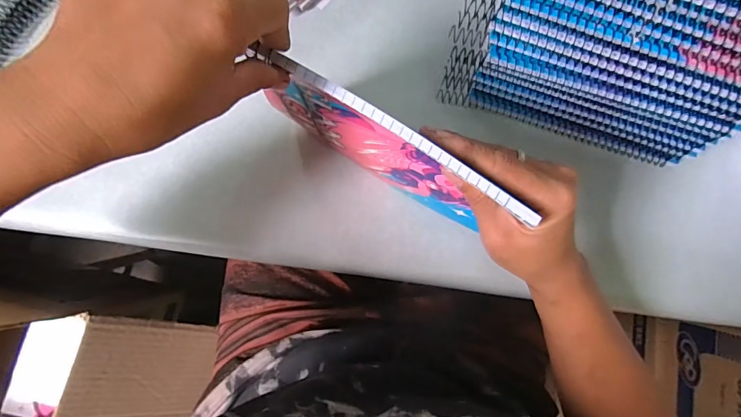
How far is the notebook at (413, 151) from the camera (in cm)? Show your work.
Edges: (255, 52), (535, 226)
Real size ≈ 23.6 cm
Size in the image = √((535 − 255)² + (226 − 52)²) = 330 px
Focal length ≈ 430 px
Depth = focal length × real size / size in the image = 430 × 23.6 / 330 = 30.8 cm
